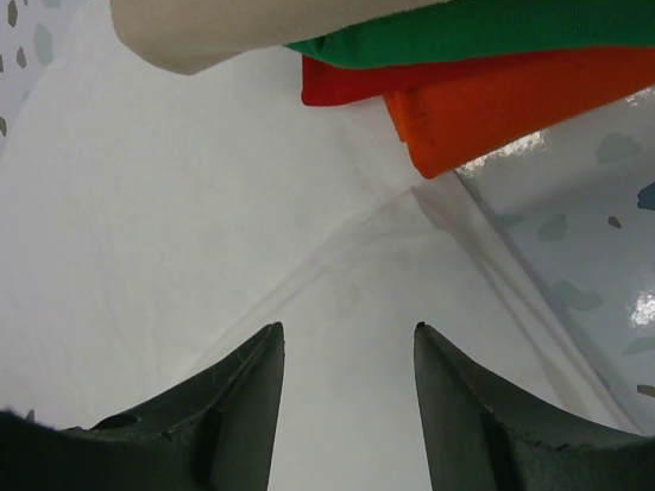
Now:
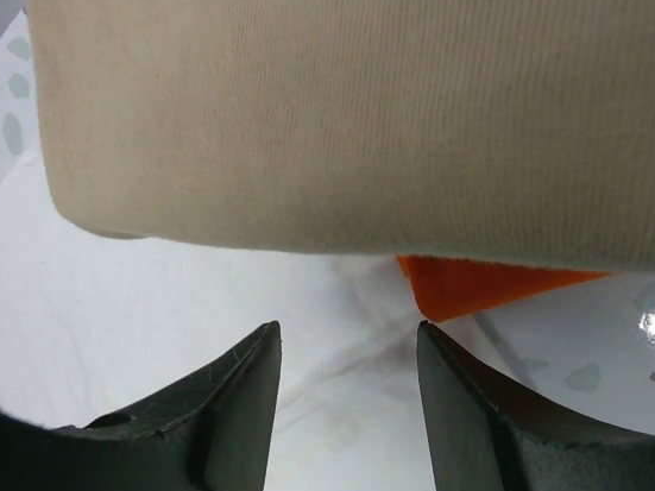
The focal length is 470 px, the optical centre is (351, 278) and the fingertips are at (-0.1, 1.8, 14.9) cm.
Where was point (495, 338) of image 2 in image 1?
[477, 198]
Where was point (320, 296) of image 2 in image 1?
[324, 169]
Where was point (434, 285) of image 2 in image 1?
[425, 137]
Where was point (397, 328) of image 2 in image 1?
[392, 193]
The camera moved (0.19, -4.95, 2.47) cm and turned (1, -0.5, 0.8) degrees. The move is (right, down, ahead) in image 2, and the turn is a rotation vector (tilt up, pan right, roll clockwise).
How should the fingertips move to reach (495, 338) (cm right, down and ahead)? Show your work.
Same point in image 1: (477, 198)
Lens distortion: small
Without the rotation = (477, 198) rotated by (-1, 0.5, -0.8) degrees = (480, 204)
Disparity in y = 204 - 338 = -134 px
Pixels from centre = 204 - 278 = -74 px
Depth = (focal length * move down - pixels from centre * move ahead) / disparity = (470 * (-4.95) - (-74) * 2.47) / (-134) = (-2326.5 - (-182.78)) / (-134) = -2143.72 / (-134) = 16.0 cm
Right of the camera = (x - centre x) * depth / focal length = (495 - 351) * 16.0 / 470 = 4.9 cm
Down from the camera = (y - centre y) * depth / focal length = (338 - 278) * 16.0 / 470 = 2.0 cm
From the fingertips = (right, down, depth) - fingertips = (4.9, 2.0, 16.0) - (-0.1, 1.8, 14.9) = (5.0, 0.2, 1.1) cm
Between the fingers? no
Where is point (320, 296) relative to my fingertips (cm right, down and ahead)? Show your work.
Same point in image 1: (324, 169)
Lens distortion: small
Without the rotation = (324, 169) rotated by (-1, 0.5, -0.8) degrees = (327, 178)
Disparity in y = 178 - 296 = -118 px
Pixels from centre = 178 - 278 = -100 px
Depth = (focal length * move down - pixels from centre * move ahead) / disparity = (470 * (-4.95) - (-100) * 2.47) / (-118) = (-2326.5 - (-247)) / (-118) = -2079.5 / (-118) = 17.6 cm
Right of the camera = (x - centre x) * depth / focal length = (320 - 351) * 17.6 / 470 = -1.2 cm
Down from the camera = (y - centre y) * depth / focal length = (296 - 278) * 17.6 / 470 = 0.7 cm
From the fingertips = (right, down, depth) - fingertips = (-1.2, 0.7, 17.6) - (-0.1, 1.8, 14.9) = (-1.1, -1.1, 2.7) cm
Between the fingers? no
